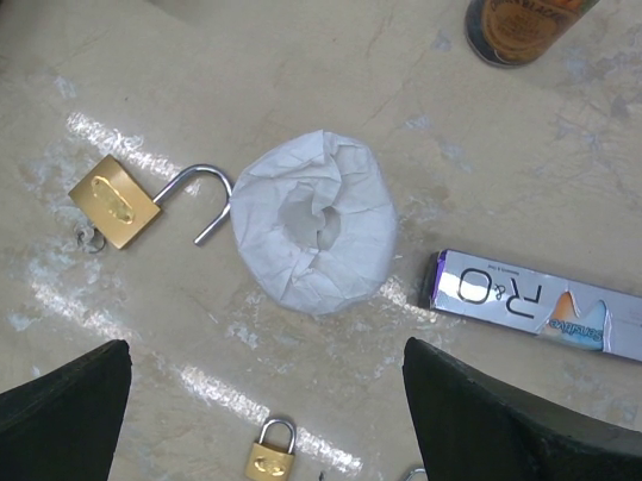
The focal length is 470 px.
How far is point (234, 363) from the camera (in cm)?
40.4
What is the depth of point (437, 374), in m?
0.118
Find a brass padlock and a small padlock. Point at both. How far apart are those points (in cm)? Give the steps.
Brass padlock: at (269, 464), depth ≈ 39.2 cm
Small padlock: at (108, 195), depth ≈ 39.2 cm
Difference across the image ≈ 26.3 cm
Depth difference = 39.2 - 39.2 = 0.0 cm
Straight-line distance = √(difference across the image² + depth difference²) = √(26.3² + 0.0²) = 26.3 cm
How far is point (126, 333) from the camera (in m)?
0.409
